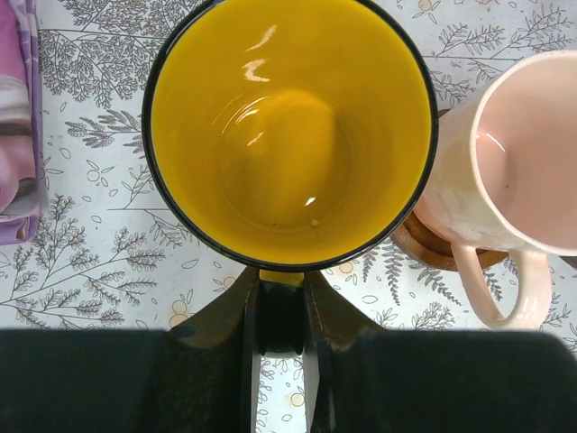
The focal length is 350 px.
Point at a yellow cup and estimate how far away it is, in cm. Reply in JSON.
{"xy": [289, 110], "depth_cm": 15.1}
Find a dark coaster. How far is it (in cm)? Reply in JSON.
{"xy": [413, 238], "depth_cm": 22.9}
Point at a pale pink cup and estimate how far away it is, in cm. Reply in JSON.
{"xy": [499, 193], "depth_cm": 23.0}
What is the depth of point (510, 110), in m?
0.19
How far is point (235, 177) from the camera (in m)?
0.15
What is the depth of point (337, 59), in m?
0.12
